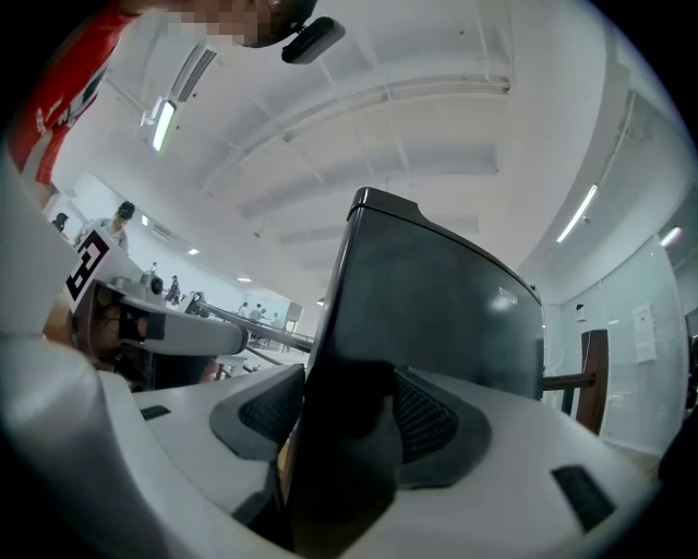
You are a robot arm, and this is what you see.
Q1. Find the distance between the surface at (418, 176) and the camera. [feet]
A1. 7.2 ft

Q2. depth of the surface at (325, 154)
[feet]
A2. 7.5 ft

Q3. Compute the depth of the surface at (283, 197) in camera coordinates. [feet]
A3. 10.9 ft

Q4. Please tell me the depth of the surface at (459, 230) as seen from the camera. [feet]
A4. 10.6 ft

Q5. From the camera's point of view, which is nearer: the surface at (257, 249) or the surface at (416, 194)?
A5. The surface at (416, 194)

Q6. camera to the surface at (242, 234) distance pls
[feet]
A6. 14.2 ft

